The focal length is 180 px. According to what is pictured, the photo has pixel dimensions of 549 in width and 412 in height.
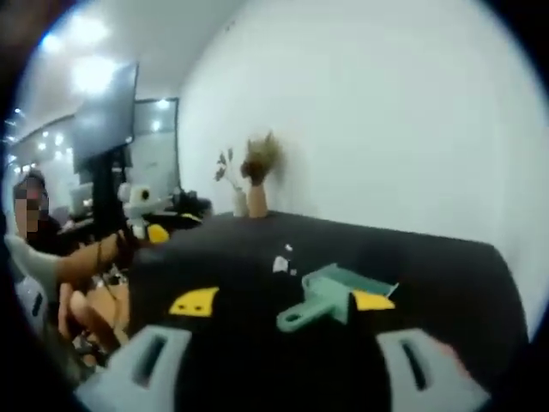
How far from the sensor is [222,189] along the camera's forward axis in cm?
130.0

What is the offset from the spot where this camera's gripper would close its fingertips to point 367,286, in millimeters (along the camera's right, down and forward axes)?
(133, 80, 133)

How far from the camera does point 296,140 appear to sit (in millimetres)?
714

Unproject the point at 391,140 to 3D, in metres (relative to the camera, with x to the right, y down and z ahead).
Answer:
(0.331, -0.201, 0.448)

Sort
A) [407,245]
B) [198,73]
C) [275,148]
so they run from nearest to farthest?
1. [407,245]
2. [275,148]
3. [198,73]

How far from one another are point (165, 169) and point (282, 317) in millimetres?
2624

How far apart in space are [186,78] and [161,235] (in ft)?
8.118

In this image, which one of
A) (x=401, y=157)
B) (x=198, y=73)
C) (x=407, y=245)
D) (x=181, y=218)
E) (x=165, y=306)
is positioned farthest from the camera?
(x=198, y=73)

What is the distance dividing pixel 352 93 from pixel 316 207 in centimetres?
45.6

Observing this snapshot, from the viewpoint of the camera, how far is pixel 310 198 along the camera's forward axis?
0.730 meters

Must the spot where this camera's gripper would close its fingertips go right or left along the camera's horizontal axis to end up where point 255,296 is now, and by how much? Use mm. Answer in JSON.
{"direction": "left", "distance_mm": 58}

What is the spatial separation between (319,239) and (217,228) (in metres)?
0.403

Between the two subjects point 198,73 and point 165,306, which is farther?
point 198,73

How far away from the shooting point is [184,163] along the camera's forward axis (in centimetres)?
202.8

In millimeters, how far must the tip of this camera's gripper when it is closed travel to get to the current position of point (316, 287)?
155

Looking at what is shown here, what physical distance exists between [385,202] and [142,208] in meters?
0.652

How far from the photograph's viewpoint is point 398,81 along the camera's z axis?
1.202ft

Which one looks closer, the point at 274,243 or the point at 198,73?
the point at 274,243

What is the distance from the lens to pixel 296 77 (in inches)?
24.79

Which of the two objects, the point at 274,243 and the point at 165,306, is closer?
the point at 165,306

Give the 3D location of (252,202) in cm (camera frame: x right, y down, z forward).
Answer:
(-12.9, -1.6, 77.2)

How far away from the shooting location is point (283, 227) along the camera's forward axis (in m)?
0.642

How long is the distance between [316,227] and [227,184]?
0.832 metres

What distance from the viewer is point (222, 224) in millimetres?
727

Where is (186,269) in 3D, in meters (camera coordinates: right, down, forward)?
(-0.229, 0.151, 0.367)

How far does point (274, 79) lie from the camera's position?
2.350 ft

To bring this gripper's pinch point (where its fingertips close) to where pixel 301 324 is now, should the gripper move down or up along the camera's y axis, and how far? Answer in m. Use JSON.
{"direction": "down", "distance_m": 0.080}
